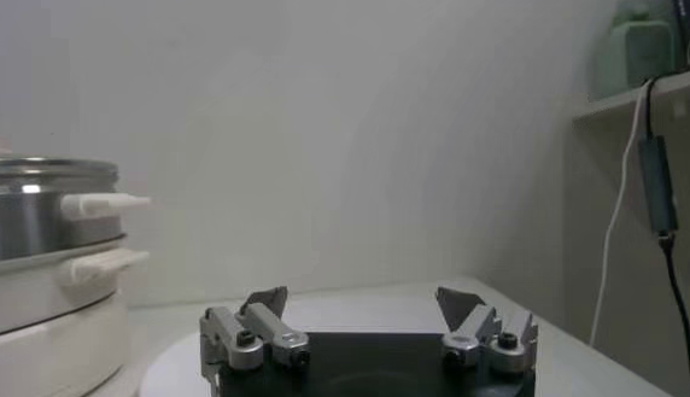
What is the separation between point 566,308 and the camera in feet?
2.510

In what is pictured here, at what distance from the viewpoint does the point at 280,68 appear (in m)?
0.707

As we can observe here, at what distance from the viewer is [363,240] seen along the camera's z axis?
2.404ft

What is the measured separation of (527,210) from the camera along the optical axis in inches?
29.61

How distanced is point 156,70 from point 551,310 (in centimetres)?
86.1

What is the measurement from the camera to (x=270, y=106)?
709 millimetres

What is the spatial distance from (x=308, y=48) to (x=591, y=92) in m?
0.543

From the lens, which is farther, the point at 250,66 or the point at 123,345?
the point at 250,66

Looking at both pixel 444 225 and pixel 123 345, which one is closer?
pixel 123 345

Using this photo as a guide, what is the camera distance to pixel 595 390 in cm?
32.9

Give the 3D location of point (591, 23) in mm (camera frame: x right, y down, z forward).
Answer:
(467, -331, 744)

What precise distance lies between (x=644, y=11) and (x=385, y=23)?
0.477m

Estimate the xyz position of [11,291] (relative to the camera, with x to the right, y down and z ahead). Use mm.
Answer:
(-282, 78, 330)

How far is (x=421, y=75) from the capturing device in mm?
726

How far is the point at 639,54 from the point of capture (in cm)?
69.0

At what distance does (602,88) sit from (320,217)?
57.8 cm
